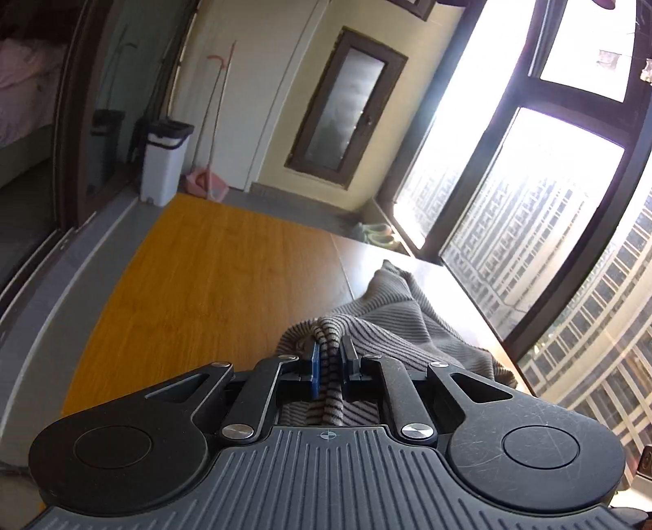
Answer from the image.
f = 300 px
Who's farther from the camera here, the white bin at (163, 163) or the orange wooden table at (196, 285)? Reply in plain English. That would be the white bin.
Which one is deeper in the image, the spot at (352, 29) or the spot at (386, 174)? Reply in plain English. The spot at (386, 174), by depth.
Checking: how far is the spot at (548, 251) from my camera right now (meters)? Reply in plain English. 0.87m from the camera.
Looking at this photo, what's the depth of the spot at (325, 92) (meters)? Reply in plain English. It's 1.67m away.
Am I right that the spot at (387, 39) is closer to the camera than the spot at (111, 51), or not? No
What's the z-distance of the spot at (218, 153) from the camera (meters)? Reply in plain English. Somewhere near 1.72m.
